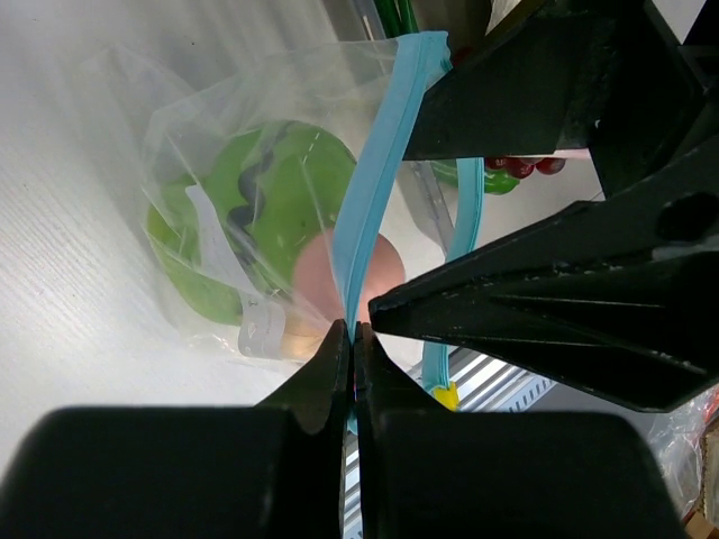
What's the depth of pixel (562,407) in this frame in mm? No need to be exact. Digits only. 574
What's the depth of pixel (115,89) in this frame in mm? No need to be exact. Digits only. 239
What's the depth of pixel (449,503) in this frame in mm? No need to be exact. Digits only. 29
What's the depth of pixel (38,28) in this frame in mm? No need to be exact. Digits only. 217
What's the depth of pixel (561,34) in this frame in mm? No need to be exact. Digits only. 131
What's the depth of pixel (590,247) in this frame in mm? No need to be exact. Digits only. 81
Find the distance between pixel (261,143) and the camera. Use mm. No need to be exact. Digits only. 269
